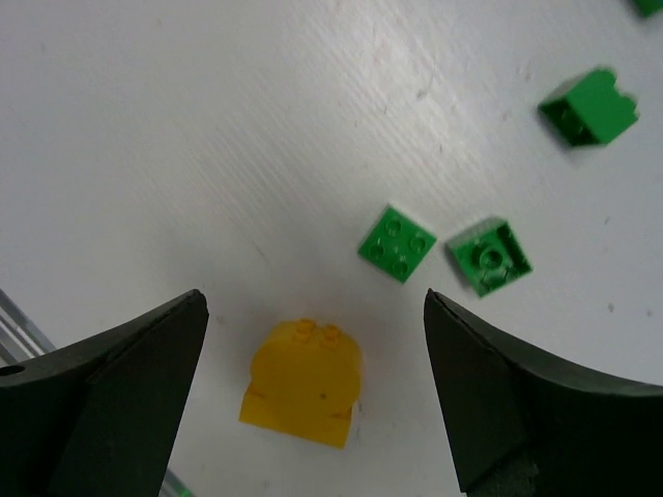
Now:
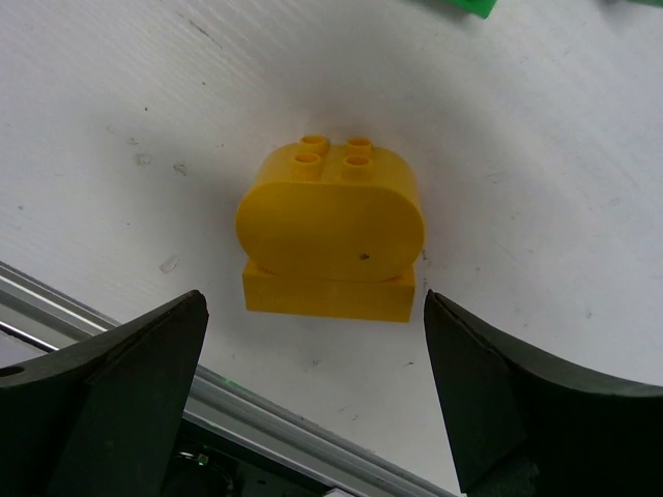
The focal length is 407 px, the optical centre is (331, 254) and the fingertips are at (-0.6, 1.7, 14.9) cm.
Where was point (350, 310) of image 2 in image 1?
[307, 432]
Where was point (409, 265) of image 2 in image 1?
[349, 407]
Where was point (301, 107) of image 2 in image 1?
[303, 301]
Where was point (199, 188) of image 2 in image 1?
[227, 334]
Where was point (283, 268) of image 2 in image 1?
[271, 394]
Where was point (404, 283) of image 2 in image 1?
[344, 420]
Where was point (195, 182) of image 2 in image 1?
[227, 330]
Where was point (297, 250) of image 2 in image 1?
[283, 384]
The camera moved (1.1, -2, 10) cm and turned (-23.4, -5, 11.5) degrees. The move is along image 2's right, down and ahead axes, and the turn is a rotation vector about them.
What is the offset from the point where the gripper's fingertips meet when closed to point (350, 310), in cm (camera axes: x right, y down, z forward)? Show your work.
Match in image 1: (307, 432)
Lens distortion: small
With the camera's turn undone = (307, 432) rotated by (23.4, 5, -11.5) degrees = (360, 254)
Shift in y = 254 - 310 = -56 px
Pixels from centre = 254 - 254 = 0 px
Depth = (focal length * move down - pixels from centre * move ahead) / shift = (407 * (-2) - 0 * 10) / (-56) = (-814 - 0) / (-56) = -814 / (-56) = 14.5 cm
Right of the camera = (x - centre x) * depth / focal length = (350 - 331) * 14.5 / 407 = 0.7 cm
Down from the camera = (y - centre y) * depth / focal length = (310 - 254) * 14.5 / 407 = 2.0 cm
From the fingertips = (right, down, depth) - fingertips = (0.7, 2.0, 14.5) - (-0.6, 1.7, 14.9) = (1.3, 0.3, -0.4) cm
If I closed now, would that point be between the fingertips? yes
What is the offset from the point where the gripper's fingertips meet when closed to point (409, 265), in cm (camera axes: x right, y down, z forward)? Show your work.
Match in image 1: (349, 407)
Lens distortion: small
With the camera's turn undone = (349, 407) rotated by (23.4, 5, -11.5) degrees = (395, 226)
Shift in y = 226 - 265 = -39 px
Pixels from centre = 226 - 254 = -28 px
Depth = (focal length * move down - pixels from centre * move ahead) / shift = (407 * (-2) - (-28) * 10) / (-39) = (-814 - (-280)) / (-39) = -534 / (-39) = 13.7 cm
Right of the camera = (x - centre x) * depth / focal length = (409 - 331) * 13.7 / 407 = 2.6 cm
Down from the camera = (y - centre y) * depth / focal length = (265 - 254) * 13.7 / 407 = 0.4 cm
From the fingertips = (right, down, depth) - fingertips = (2.6, 0.4, 13.7) - (-0.6, 1.7, 14.9) = (3.2, -1.3, -1.2) cm
If I closed now, would that point be between the fingertips? maybe
